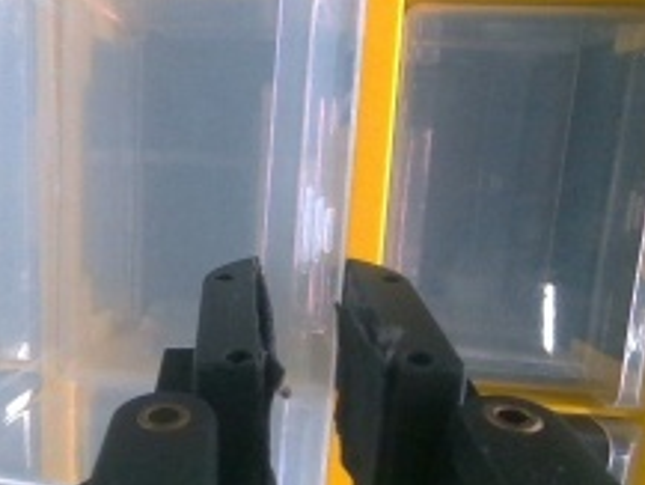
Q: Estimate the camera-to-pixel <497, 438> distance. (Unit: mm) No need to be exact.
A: 69 millimetres
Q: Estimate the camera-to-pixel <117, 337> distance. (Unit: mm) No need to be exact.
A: 196 millimetres
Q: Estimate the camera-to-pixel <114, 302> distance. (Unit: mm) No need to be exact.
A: 196 millimetres
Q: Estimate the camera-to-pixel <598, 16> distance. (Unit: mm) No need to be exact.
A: 209 millimetres
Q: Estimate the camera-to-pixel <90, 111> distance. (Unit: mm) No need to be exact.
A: 187 millimetres
